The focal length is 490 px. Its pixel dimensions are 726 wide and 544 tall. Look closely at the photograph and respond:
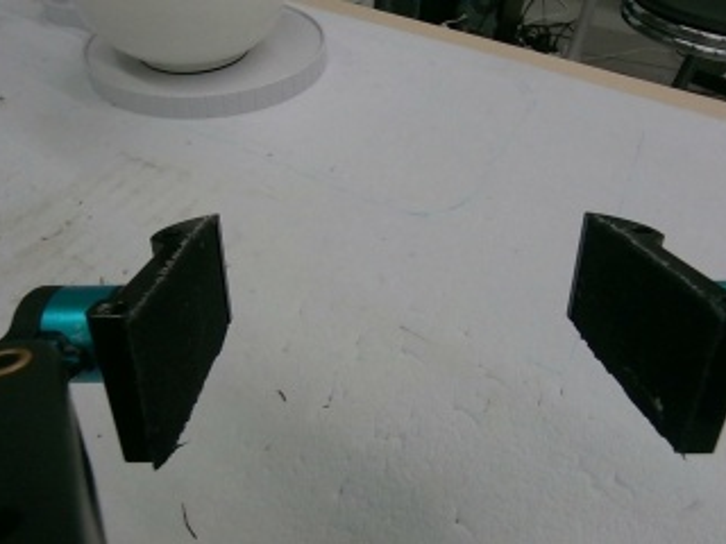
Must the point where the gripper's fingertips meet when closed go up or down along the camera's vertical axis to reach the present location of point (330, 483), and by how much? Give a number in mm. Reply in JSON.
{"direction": "down", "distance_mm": 60}

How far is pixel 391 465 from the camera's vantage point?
0.164 metres

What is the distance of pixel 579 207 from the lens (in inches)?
10.22

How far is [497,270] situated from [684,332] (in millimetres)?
146

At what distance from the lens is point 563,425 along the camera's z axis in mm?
176

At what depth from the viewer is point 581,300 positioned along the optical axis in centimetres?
11.2

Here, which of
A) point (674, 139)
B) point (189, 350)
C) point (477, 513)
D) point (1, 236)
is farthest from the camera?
point (674, 139)

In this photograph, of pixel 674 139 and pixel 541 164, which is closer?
pixel 541 164

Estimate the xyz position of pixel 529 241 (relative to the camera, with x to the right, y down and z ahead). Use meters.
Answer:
(0.081, -0.015, 0.240)

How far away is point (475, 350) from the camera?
0.196m

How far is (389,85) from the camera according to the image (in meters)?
0.343

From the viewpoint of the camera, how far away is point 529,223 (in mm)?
250

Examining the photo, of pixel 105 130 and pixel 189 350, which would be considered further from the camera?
pixel 105 130

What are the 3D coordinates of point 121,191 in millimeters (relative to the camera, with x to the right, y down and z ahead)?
(-125, -42, 254)

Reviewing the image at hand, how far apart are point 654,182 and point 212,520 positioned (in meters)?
0.276

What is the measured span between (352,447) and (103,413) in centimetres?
8.9

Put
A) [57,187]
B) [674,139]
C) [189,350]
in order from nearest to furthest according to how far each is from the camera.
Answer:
[189,350] → [57,187] → [674,139]

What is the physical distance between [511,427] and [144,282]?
5.48 inches

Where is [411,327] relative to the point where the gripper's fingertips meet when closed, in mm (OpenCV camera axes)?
(12, 14, 90)

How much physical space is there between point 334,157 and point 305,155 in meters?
0.017

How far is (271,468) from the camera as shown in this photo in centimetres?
16.1

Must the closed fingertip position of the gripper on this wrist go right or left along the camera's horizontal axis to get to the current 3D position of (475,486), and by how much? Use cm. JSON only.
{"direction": "right", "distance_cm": 2.9}

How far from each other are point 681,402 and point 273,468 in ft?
0.402

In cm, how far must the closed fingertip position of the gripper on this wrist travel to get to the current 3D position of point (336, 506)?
7.9

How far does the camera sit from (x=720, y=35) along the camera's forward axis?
790 millimetres

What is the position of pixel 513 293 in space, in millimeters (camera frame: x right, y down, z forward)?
(66, 9, 217)

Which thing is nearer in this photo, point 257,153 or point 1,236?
point 1,236
